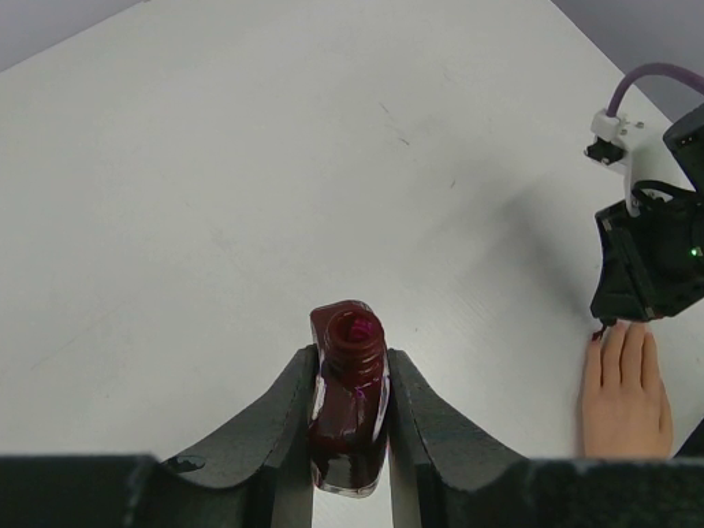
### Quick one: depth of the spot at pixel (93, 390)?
0.44 m.

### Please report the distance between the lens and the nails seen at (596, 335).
0.53 m.

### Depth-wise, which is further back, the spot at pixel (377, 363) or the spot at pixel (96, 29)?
The spot at pixel (96, 29).

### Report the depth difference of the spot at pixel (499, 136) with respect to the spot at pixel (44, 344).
0.15 m.

